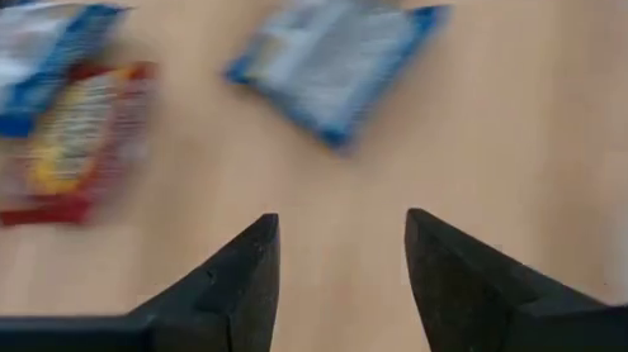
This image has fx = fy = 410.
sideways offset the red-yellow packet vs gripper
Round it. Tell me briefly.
0.15 m left.
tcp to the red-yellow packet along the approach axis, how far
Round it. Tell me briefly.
0.15 m more.
